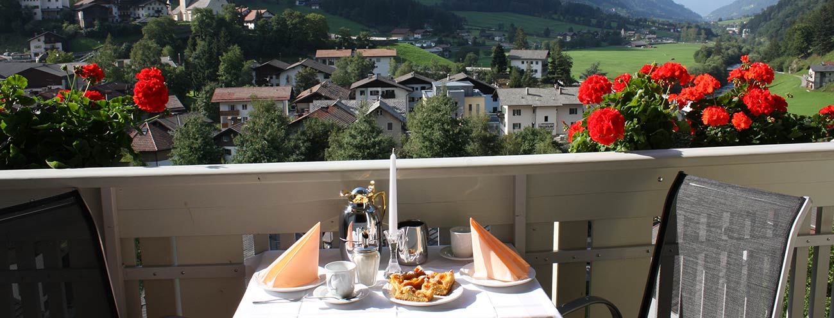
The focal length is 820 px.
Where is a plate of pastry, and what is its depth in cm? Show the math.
Location: (423, 288)
Edges: (382, 289), (462, 287)
Size in the image = √((462 - 382)² + (289 - 287)²) = 80 px
True size ≈ 20.0 cm
Depth = focal length × true size / size in the image = 820 × 20.0 / 80 = 205.0 cm
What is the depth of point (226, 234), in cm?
242.1
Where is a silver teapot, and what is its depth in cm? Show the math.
Location: (360, 219)
Edges: (347, 259), (373, 181)
Size in the image = √((373 - 347)² + (259 - 181)²) = 82 px
True size ≈ 22.3 cm
Depth = focal length × true size / size in the image = 820 × 22.3 / 82 = 223.0 cm
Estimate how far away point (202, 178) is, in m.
2.327
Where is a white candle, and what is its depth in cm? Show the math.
Location: (392, 195)
Edges: (391, 232), (392, 151)
Size in the image = √((392 - 391)² + (232 - 151)²) = 81 px
True size ≈ 21.5 cm
Depth = focal length × true size / size in the image = 820 × 21.5 / 81 = 217.7 cm
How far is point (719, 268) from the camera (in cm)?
214.5
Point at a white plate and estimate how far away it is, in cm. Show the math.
Location: (433, 302)
Edges: (383, 295), (463, 293)
Size in the image = √((463 - 383)² + (295 - 293)²) = 80 px
True size ≈ 20.0 cm
Depth = focal length × true size / size in the image = 820 × 20.0 / 80 = 205.0 cm
